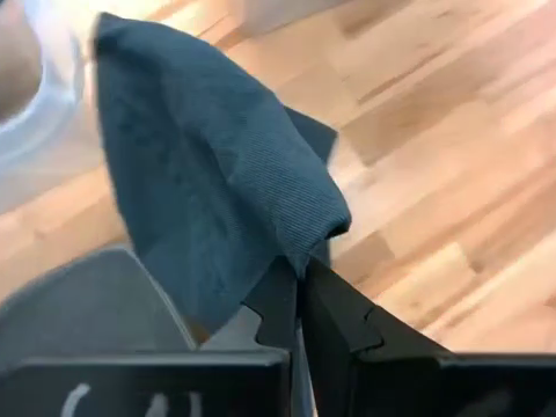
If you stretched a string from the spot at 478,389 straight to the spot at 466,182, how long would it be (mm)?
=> 308
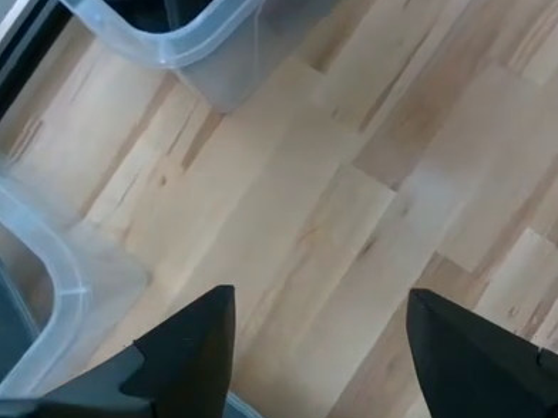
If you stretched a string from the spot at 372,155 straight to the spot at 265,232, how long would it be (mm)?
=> 94
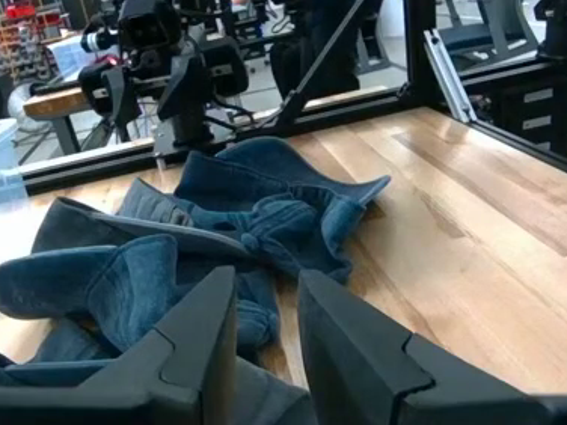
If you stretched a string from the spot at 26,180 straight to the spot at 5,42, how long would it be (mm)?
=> 3756
